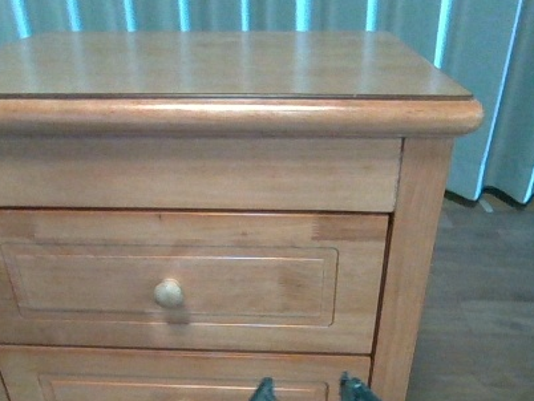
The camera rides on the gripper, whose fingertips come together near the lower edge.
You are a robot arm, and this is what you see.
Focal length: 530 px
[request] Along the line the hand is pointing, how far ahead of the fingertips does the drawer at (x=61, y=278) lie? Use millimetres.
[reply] 331 millimetres or so.
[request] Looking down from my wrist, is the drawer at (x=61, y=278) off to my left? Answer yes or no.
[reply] Yes.
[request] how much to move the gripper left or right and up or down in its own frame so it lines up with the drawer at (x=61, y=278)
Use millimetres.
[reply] The gripper should go 183 millimetres left and 172 millimetres down.
